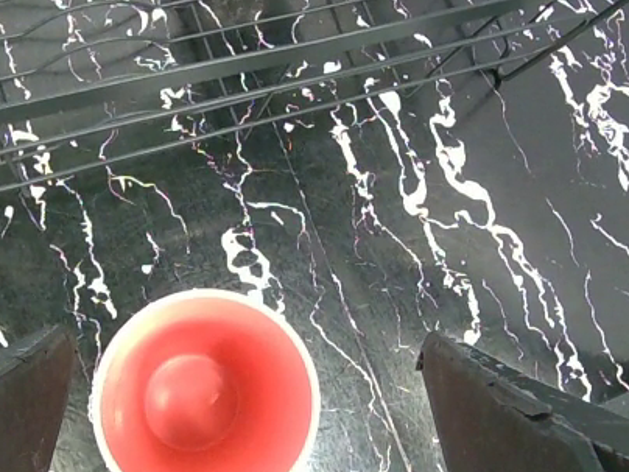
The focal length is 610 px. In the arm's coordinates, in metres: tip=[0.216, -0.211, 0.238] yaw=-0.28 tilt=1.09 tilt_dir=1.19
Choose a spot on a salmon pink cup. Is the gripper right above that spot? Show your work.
Salmon pink cup: pixel (206, 402)
Where the gripper would land: (189, 372)
Offset right in the picture ≈ 0.010 m
Offset up in the picture ≈ -0.015 m
Picture right, in the arm's axes = (cos(yaw), sin(yaw)) = (cos(-0.28), sin(-0.28)) = (0.961, -0.276)
Picture up, in the arm's axes = (-sin(yaw), cos(yaw)) = (0.276, 0.961)
Move = offset right * picture right + offset up * picture up = 0.010 * (0.961, -0.276) + (-0.015) * (0.276, 0.961) = (0.005, -0.017) m
Target = tip + move = (0.216, -0.211) + (0.005, -0.017) = (0.221, -0.228) m
Distance to move = sqrt(0.005^2 + (-0.017)^2) = 0.018 m
Lined up (within 0.02 m)? 0.018 < 0.02, so yes
